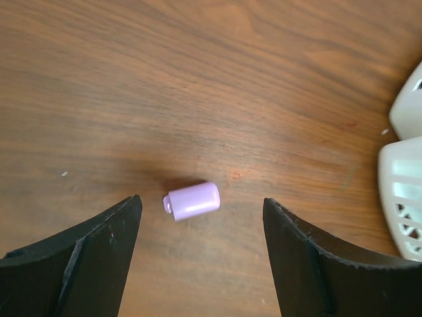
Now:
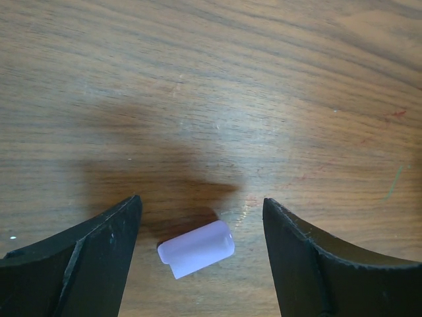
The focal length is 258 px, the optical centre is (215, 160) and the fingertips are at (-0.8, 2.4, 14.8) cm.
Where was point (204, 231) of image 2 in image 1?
[199, 188]
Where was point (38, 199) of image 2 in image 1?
[86, 149]
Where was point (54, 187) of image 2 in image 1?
[98, 141]
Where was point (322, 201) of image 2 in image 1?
[290, 183]
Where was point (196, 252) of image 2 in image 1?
[192, 202]
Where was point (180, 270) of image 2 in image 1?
[179, 214]
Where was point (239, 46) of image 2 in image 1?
[234, 63]
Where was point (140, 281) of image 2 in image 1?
[147, 223]
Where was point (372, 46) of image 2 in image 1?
[331, 74]
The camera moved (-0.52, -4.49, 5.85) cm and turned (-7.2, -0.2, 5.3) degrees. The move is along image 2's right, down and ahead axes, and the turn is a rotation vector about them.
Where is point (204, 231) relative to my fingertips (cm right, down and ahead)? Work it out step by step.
In image 1: (199, 188)
Lens distortion: small
With the camera's turn undone = (199, 188) rotated by (7.2, 0.2, -5.3) degrees = (201, 157)
Disparity in y = 157 − 231 = -74 px
Pixels from centre = 157 − 160 = -3 px
Depth = (focal length × move down − pixels from centre × move ahead) / disparity = (258 × (-4.49) − (-3) × 5.85) / (-74) = (-1158.42 − (-17.55)) / (-74) = -1140.87 / (-74) = 15.4 cm
Right of the camera = (x − centre x) × depth / focal length = (204 − 215) × 15.4 / 258 = -0.7 cm
Down from the camera = (y − centre y) × depth / focal length = (231 − 160) × 15.4 / 258 = 4.2 cm
From the fingertips = (right, down, depth) − fingertips = (-0.7, 4.2, 15.4) − (-0.8, 2.4, 14.8) = (0.1, 1.8, 0.6) cm
Between the fingers? maybe
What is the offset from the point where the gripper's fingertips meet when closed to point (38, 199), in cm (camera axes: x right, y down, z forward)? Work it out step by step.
In image 1: (86, 149)
Lens distortion: small
With the camera's turn undone = (86, 149) rotated by (7.2, 0.2, -5.3) degrees = (84, 128)
Disparity in y = 128 − 199 = -71 px
Pixels from centre = 128 − 160 = -32 px
Depth = (focal length × move down − pixels from centre × move ahead) / disparity = (258 × (-4.49) − (-32) × 5.85) / (-71) = (-1158.42 − (-187.2)) / (-71) = -971.22 / (-71) = 13.7 cm
Right of the camera = (x − centre x) × depth / focal length = (38 − 215) × 13.7 / 258 = -9.4 cm
Down from the camera = (y − centre y) × depth / focal length = (199 − 160) × 13.7 / 258 = 2.1 cm
From the fingertips = (right, down, depth) − fingertips = (-9.4, 2.1, 13.7) − (-0.8, 2.4, 14.8) = (-8.6, -0.3, -1.1) cm
Between the fingers? no
